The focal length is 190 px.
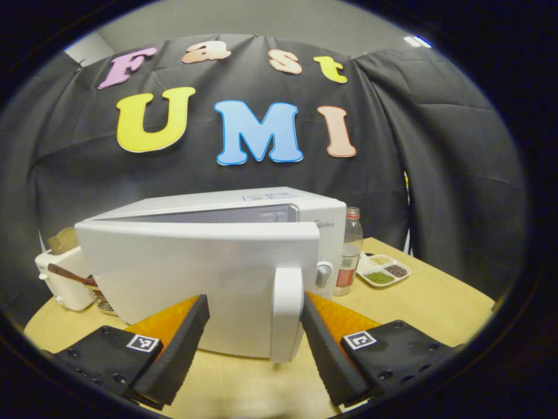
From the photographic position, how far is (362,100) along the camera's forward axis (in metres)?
0.861

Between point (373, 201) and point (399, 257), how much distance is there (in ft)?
1.433

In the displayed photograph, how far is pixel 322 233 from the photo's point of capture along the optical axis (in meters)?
0.255

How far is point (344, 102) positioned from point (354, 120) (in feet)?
0.433

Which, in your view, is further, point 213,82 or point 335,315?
point 213,82

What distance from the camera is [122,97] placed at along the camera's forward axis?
0.442 m

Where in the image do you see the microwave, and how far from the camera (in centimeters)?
[226,256], 14.3 centimeters

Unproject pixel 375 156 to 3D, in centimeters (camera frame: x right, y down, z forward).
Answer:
(54.4, -32.3, 89.0)

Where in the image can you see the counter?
[430,296]

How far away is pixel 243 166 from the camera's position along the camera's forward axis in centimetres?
69.7

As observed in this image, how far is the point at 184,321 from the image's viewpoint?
8.5 centimetres

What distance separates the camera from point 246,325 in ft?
0.544

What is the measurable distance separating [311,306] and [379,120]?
116.5 centimetres

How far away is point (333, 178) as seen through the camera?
2.765 ft

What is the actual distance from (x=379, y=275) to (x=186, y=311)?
1.714 ft

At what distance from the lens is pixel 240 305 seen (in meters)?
0.157

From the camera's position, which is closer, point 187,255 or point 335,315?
point 335,315

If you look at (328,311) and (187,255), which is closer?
(328,311)

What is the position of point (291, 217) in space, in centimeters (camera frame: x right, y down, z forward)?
(1.7, 1.3, 24.8)
